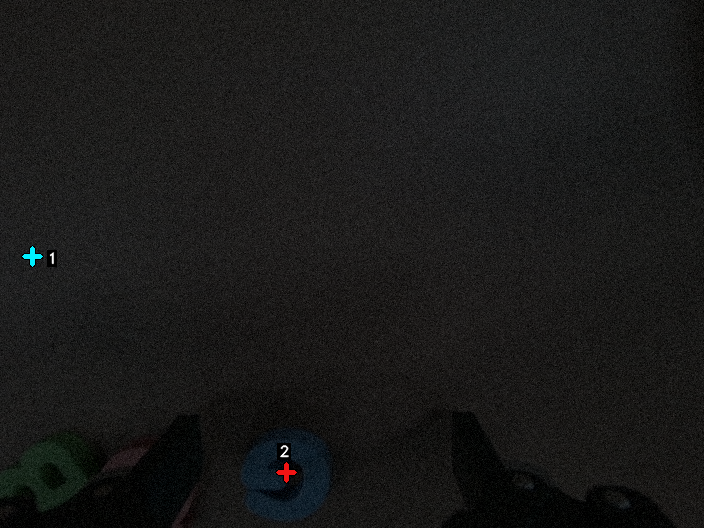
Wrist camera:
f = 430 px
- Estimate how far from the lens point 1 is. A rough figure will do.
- Approx. 15 centimetres
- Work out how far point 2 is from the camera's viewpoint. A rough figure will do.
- Approx. 15 centimetres
